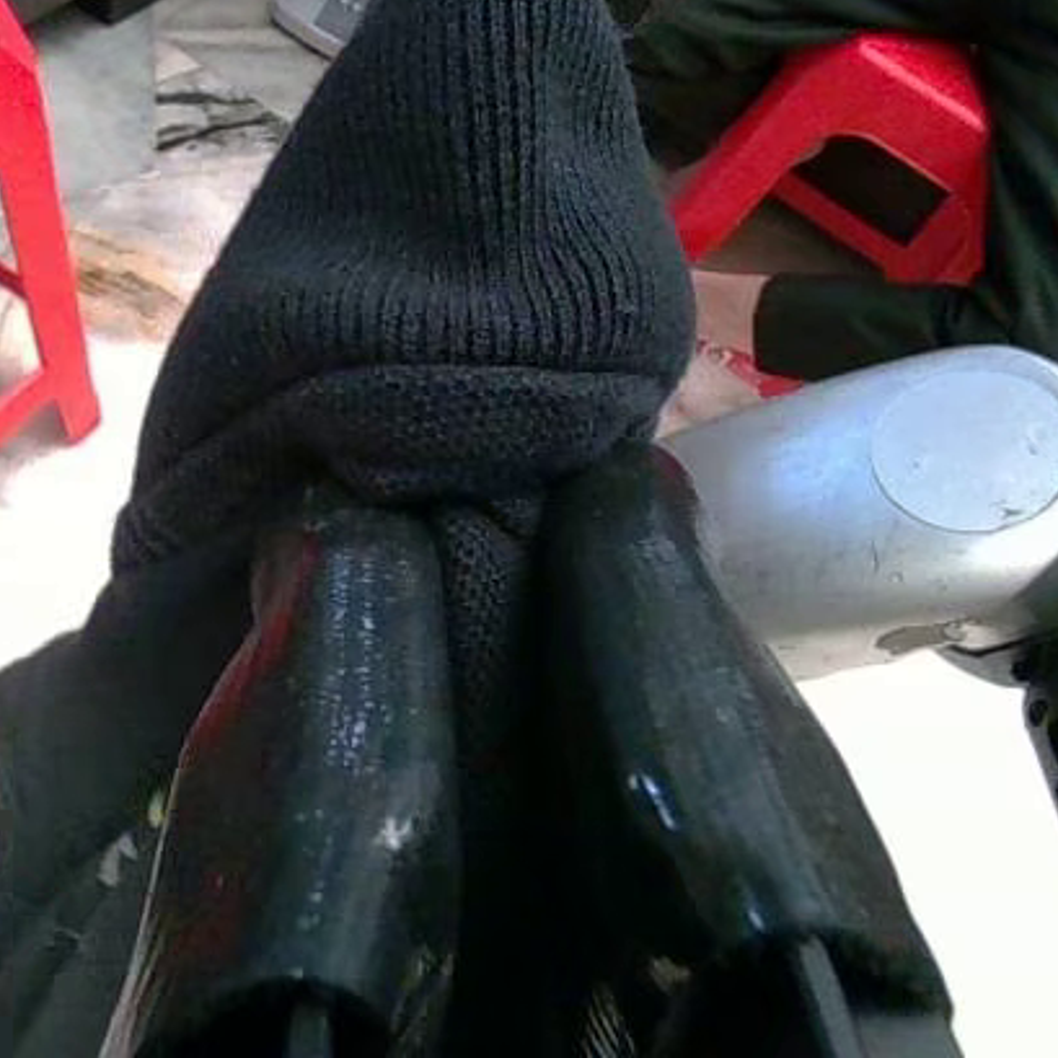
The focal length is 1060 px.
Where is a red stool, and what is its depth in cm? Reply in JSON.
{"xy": [898, 94], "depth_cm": 88.8}
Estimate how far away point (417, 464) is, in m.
0.078
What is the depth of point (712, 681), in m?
0.061
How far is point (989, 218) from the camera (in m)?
0.876
